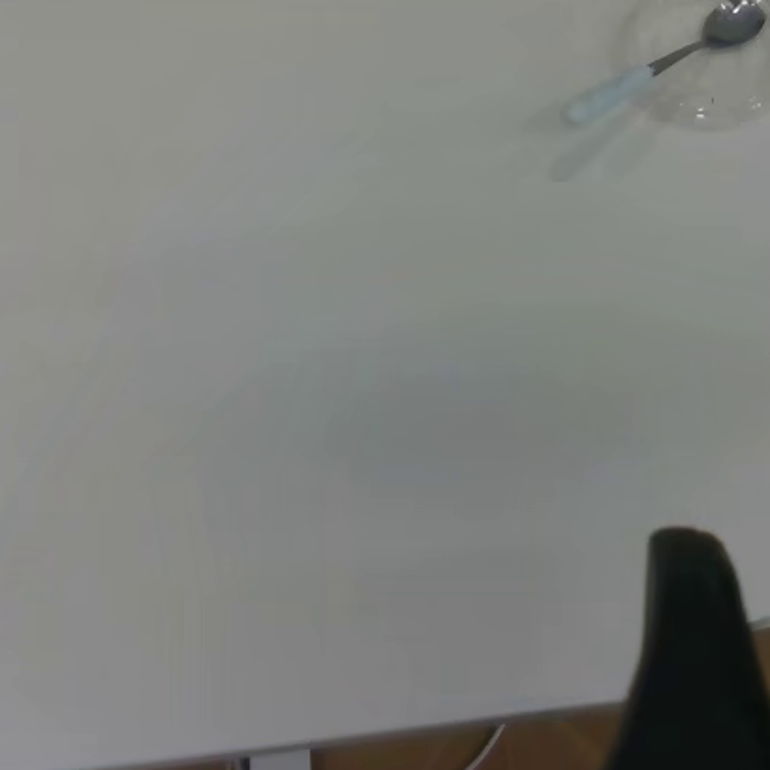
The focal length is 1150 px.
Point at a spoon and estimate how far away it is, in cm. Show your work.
Position in the image: (735, 23)
Edge pixels: (565, 108), (761, 9)
Size in the image = √((761 - 565)² + (108 - 9)²) = 220 px
Actual size ≈ 11.6 cm
Depth = focal length · actual size / size in the image = 1150 · 11.6 / 220 = 60.6 cm
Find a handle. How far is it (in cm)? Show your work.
Position in the image: (585, 107)
Edge pixels: (564, 119), (653, 74)
Size in the image = √((653 - 564)² + (119 - 74)²) = 100 px
Actual size ≈ 5.0 cm
Depth = focal length · actual size / size in the image = 1150 · 5.0 / 100 = 57.5 cm
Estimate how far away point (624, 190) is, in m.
0.55
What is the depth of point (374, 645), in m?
0.46
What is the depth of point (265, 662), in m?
0.45
